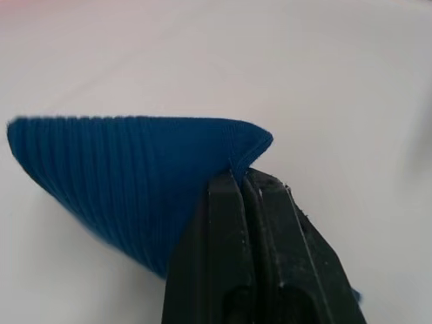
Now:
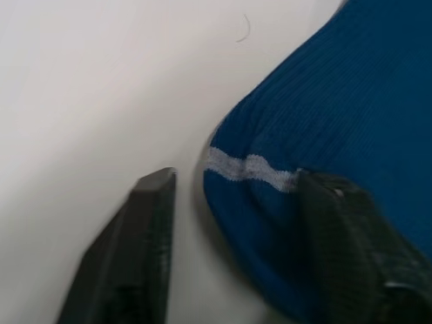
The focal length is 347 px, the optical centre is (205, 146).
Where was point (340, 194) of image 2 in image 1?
on the gripper
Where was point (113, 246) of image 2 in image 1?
on the gripper
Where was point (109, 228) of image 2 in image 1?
on the gripper
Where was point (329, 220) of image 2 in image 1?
on the gripper
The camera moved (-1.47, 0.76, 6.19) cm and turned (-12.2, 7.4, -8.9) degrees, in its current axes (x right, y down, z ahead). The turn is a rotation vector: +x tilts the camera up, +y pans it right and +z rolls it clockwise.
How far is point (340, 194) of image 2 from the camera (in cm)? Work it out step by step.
Match in image 1: it moves with the camera, so can't triangulate
Estimated depth: about 7.3 cm
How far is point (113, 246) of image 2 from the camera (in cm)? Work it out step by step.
Match in image 1: it moves with the camera, so can't triangulate
Estimated depth: about 6.5 cm
